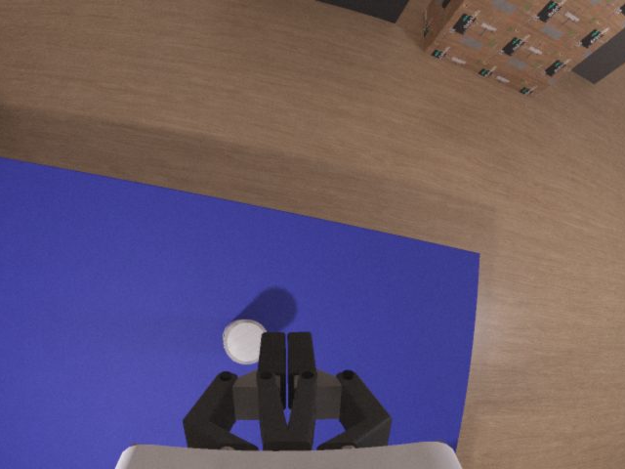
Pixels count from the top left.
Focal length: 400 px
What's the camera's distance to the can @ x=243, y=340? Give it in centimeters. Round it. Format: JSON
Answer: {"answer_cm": 44}
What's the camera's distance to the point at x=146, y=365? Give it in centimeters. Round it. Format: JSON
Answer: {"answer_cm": 53}
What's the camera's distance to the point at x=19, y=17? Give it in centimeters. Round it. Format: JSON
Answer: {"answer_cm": 131}
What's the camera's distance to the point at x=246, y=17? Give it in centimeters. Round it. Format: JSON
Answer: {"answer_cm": 155}
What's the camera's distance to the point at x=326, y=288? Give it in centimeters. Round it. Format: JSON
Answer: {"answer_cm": 61}
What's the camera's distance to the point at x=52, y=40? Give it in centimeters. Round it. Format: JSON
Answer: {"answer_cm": 132}
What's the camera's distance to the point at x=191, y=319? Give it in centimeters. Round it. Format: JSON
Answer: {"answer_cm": 56}
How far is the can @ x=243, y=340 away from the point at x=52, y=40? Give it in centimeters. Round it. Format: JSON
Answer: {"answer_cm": 167}
